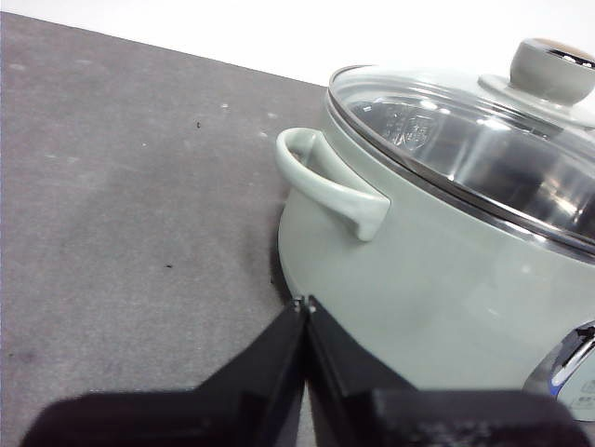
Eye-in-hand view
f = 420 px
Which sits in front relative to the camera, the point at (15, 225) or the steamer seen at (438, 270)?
The closer one is the steamer seen at (438, 270).
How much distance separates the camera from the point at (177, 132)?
Approximately 0.462 m.
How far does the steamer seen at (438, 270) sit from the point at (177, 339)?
Around 0.154 m.
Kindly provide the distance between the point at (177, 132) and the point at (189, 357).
It's about 0.291 m.
